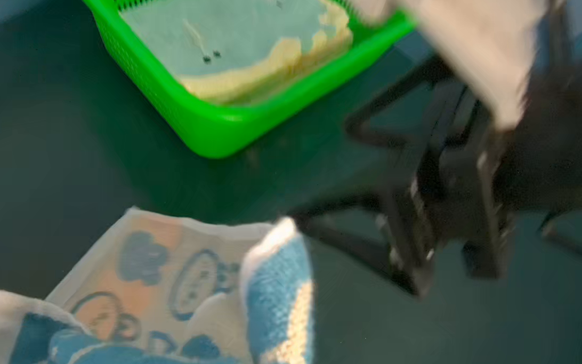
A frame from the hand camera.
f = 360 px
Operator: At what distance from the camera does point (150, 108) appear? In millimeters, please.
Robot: 371 millimeters
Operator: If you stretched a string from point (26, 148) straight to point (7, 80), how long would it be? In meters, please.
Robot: 0.081 meters
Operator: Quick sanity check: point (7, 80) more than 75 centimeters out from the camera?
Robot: no
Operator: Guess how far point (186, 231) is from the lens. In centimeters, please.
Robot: 31.3 centimeters
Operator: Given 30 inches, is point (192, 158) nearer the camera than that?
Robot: yes
